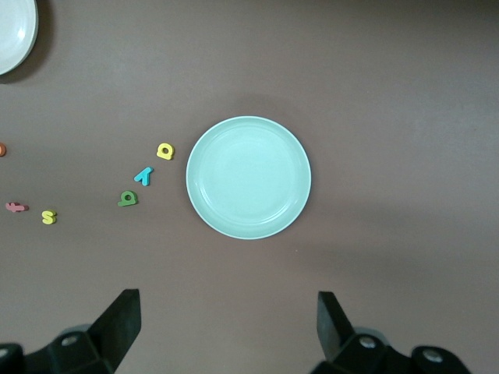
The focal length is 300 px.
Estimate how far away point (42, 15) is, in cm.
47.3
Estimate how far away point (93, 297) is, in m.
0.565
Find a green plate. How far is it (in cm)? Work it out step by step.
Position in the image: (247, 176)
Opposite edges: (185, 178), (311, 178)
Apparent size = 311 - 185 = 126 px
Physical size: about 19.9 cm
Distance = focal length * physical size / apparent size = 300 * 19.9 / 126 = 47.4 cm
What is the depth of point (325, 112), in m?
0.478
